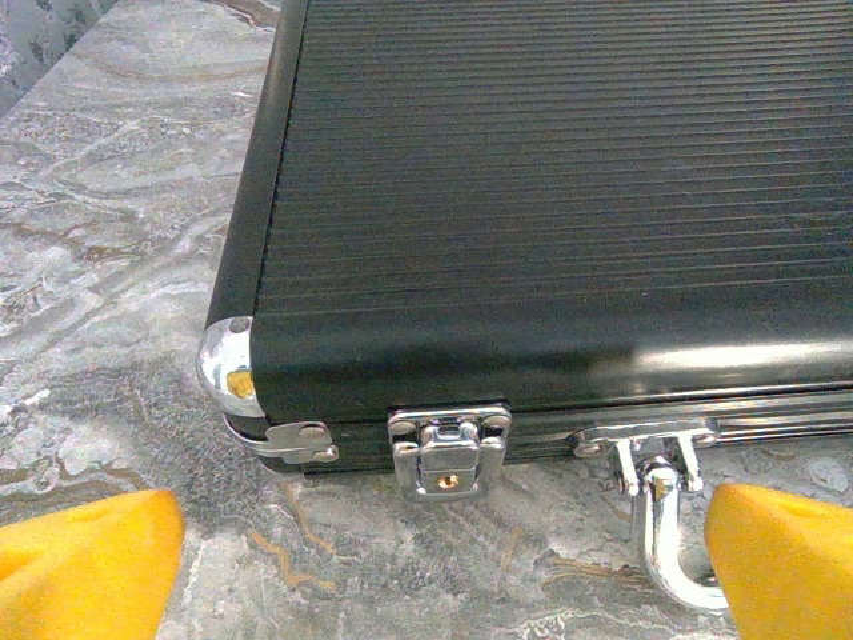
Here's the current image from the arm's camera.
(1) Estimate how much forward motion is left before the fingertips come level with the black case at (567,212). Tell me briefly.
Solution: 5.3 centimeters from the fingertips.
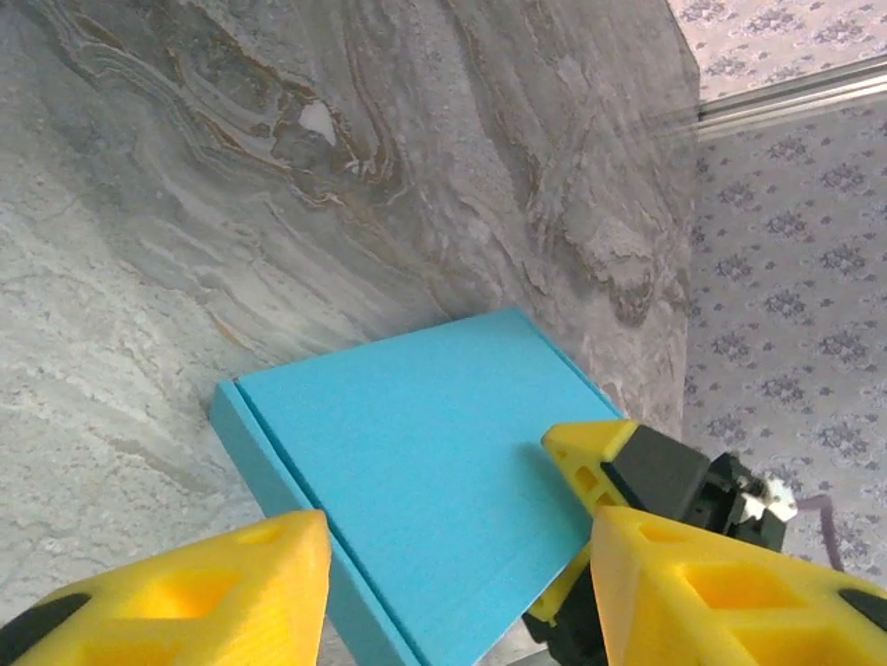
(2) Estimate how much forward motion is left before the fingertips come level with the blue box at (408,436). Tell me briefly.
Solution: 12.0 centimeters from the fingertips.
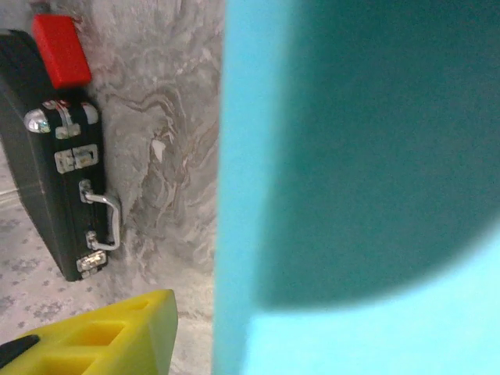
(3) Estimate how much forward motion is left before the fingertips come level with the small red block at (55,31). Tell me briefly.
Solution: 24.7 centimeters from the fingertips.
